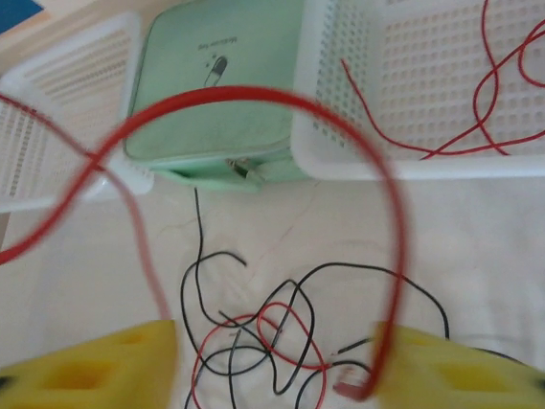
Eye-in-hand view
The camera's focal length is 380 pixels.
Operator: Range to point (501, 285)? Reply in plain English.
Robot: The depth of point (501, 285) is 30.4 centimetres.
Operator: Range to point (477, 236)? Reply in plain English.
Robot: The depth of point (477, 236) is 32.2 centimetres.
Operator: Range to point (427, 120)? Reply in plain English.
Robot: The depth of point (427, 120) is 36.4 centimetres.
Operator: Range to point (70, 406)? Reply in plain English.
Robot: The depth of point (70, 406) is 5.9 centimetres.
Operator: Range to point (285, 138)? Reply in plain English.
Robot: The depth of point (285, 138) is 33.8 centimetres.
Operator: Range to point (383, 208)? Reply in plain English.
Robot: The depth of point (383, 208) is 36.7 centimetres.
